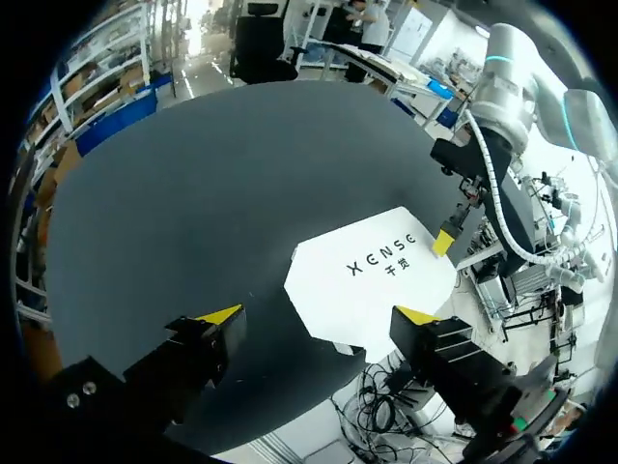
From this vantage point, how far off is the spot at (177,275) in meters? Answer: 0.22 m
From this vantage point, how far off is the spot at (268,76) in meters? Answer: 1.20 m
From this vantage point, how far off is the spot at (472,324) in meters? Answer: 1.21 m
From this vantage point, how far off is the spot at (184,96) in meters? Answer: 1.42 m
